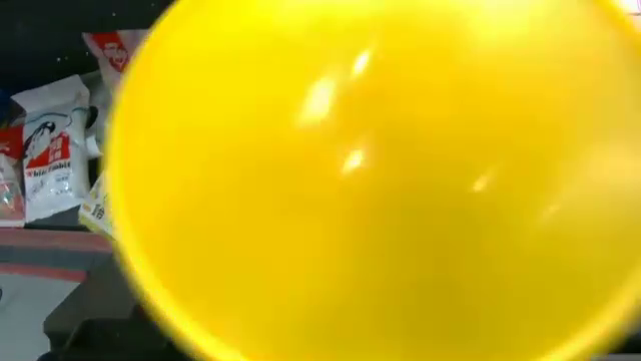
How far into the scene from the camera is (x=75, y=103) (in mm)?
524

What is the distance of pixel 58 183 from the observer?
1.633 feet

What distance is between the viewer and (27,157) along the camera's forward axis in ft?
1.709

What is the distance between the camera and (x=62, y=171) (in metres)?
0.496

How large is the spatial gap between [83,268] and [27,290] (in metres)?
0.236

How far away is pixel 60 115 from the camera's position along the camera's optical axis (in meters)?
0.522

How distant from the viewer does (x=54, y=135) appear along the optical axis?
0.514 m

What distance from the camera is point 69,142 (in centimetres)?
49.9

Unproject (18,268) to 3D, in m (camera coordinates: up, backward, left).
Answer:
(-0.275, -1.106, 0.994)

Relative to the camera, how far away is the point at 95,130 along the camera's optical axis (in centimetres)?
51.9

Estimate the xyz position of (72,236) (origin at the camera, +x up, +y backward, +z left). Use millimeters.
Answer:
(-77, -497, 369)

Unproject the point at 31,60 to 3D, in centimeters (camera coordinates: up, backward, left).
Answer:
(22.0, -59.0, 51.1)

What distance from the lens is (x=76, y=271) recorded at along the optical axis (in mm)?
1017
